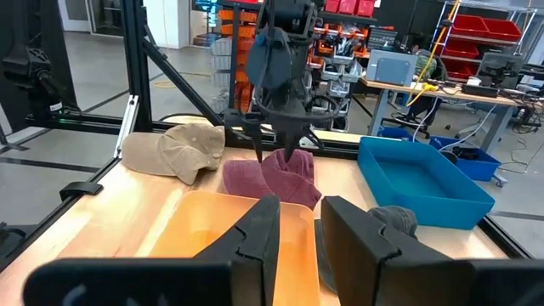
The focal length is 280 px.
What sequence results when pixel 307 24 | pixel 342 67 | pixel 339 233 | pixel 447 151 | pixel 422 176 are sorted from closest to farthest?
pixel 339 233, pixel 307 24, pixel 422 176, pixel 342 67, pixel 447 151

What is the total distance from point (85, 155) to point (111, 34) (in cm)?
425.1

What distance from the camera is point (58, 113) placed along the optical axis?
68.8cm

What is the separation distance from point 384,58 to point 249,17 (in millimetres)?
1151

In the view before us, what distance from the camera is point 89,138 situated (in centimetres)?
248.8

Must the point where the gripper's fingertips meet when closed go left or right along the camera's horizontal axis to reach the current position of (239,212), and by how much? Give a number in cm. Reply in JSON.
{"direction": "left", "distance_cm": 6.3}

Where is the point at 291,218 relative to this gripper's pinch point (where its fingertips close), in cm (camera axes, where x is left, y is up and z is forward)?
(-1.5, -7.4, 30.1)

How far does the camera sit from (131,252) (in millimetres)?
377

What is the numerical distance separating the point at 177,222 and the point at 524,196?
298.3 cm

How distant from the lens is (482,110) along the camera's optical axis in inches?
111.45

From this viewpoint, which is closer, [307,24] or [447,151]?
[307,24]

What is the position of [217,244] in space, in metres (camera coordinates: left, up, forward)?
(0.013, -0.021, 0.065)

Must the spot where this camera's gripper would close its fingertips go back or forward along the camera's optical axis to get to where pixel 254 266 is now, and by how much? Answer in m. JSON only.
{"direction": "back", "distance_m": 0.057}

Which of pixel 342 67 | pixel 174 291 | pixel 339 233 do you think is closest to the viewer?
pixel 174 291

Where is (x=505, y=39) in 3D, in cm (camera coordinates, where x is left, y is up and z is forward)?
(-306.7, 154.3, 362.0)

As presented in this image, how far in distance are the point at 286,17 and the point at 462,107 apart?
4932mm

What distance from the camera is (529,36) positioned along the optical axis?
13.051 feet

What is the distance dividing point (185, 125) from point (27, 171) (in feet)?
6.72

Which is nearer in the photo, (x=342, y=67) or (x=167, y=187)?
(x=167, y=187)

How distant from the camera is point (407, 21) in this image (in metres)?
3.75

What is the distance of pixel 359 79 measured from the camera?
2.14 m

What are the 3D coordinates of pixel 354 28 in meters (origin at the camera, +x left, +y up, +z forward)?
(-0.579, 0.924, 1.989)

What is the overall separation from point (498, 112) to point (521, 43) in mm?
2436

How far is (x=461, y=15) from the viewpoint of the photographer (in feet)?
11.89

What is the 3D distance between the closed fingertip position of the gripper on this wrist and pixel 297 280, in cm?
29.4

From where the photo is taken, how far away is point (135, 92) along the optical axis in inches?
24.70
